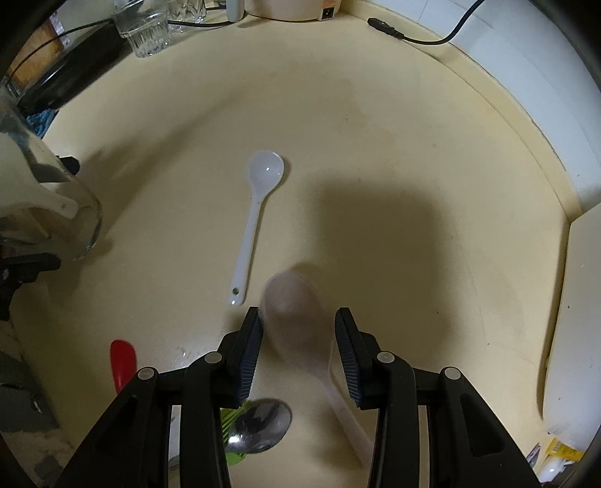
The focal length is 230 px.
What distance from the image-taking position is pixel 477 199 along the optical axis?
6.23 inches

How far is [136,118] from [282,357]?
0.249m

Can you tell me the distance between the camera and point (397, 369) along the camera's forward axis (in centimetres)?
6.9

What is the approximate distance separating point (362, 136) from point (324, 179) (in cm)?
5.6

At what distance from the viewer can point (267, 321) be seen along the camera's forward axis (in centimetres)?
12.9

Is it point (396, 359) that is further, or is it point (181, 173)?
point (181, 173)

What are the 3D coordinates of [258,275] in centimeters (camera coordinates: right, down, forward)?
(-2.3, 1.1, 13.5)

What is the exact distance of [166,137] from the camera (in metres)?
0.153

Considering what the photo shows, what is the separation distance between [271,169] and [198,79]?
0.153 meters

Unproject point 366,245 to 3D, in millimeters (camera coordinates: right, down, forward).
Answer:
(44, -7, 143)

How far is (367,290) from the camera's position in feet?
0.450

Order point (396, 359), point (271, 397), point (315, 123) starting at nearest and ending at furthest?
point (396, 359) → point (271, 397) → point (315, 123)

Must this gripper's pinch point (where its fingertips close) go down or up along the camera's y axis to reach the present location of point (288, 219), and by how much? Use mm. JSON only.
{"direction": "up", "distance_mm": 60}

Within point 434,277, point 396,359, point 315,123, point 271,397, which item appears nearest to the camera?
point 396,359

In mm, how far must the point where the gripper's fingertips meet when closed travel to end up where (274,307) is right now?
16

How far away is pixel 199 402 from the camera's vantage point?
0.055m

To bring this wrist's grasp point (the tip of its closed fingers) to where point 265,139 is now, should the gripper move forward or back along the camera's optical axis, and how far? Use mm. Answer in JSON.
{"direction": "forward", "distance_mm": 26}

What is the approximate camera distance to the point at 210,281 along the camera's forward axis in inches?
5.23

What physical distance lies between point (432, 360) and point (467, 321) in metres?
0.043

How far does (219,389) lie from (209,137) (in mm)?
169

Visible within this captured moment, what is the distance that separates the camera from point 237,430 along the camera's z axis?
0.356 ft

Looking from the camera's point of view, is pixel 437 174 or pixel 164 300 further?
pixel 437 174

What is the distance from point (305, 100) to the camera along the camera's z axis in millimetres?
167

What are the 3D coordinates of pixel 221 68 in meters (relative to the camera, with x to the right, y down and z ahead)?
(-0.079, -0.198, 0.175)

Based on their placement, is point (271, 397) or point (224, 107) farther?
point (224, 107)

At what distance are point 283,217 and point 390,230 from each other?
0.071m

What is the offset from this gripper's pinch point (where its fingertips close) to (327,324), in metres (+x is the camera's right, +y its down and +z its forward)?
(0.017, 0.003, 0.002)
